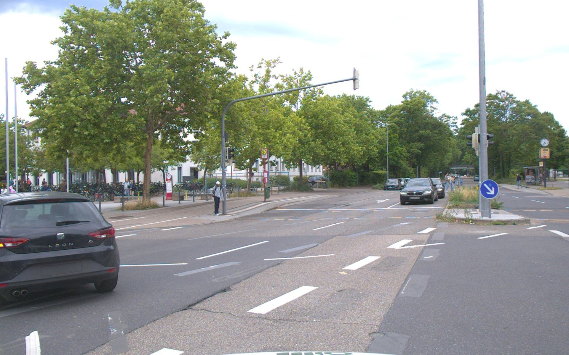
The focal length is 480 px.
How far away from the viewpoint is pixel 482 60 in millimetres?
16379

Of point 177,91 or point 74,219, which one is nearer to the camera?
point 74,219

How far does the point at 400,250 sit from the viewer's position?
1024 cm

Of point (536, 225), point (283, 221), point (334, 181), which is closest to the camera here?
point (536, 225)

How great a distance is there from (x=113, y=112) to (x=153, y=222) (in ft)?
25.7

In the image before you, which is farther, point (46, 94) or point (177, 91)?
point (177, 91)

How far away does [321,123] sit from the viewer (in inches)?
1862

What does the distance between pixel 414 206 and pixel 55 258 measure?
72.8 feet

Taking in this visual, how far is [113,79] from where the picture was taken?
83.2 ft

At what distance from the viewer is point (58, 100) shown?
2344 centimetres

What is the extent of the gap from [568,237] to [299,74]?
41.2 m

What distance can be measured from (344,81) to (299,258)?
13523 mm

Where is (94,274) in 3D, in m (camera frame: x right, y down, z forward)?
(-2.44, 1.19, 5.98)

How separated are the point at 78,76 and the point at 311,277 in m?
22.1

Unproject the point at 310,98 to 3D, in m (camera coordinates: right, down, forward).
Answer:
(2.27, -7.66, 50.18)

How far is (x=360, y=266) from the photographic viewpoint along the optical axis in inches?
339

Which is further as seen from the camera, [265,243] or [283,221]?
[283,221]

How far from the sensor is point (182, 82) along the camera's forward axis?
24646 mm

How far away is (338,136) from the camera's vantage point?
5187 centimetres

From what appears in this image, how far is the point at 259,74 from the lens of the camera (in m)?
39.2

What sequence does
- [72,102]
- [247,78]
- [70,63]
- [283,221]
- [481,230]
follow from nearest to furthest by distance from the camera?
[481,230] → [283,221] → [72,102] → [70,63] → [247,78]

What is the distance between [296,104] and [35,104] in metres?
33.0

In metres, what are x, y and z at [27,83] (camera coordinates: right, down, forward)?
(-12.14, -4.04, 22.22)
